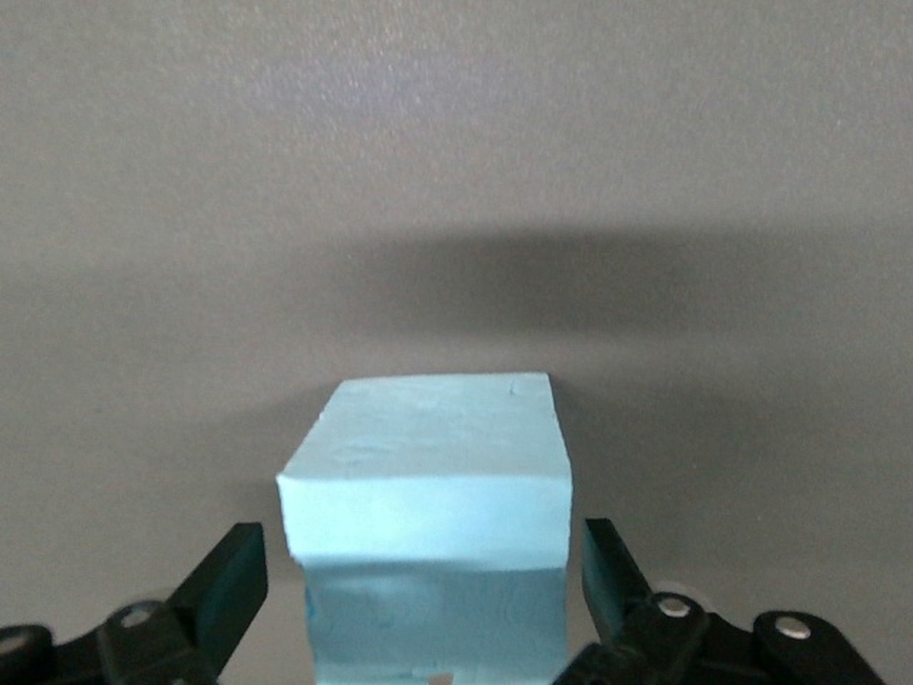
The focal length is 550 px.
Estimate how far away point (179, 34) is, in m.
0.14
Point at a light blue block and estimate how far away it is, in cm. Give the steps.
Pixel: (425, 485)
Endpoints: (286, 529), (568, 529)
Apparent size = 568 - 286 = 282 px
Physical size ≈ 5.7 cm
Distance = focal length × physical size / apparent size = 550 × 5.7 / 282 = 11.1 cm
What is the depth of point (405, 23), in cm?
13.5
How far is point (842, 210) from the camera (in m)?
0.14
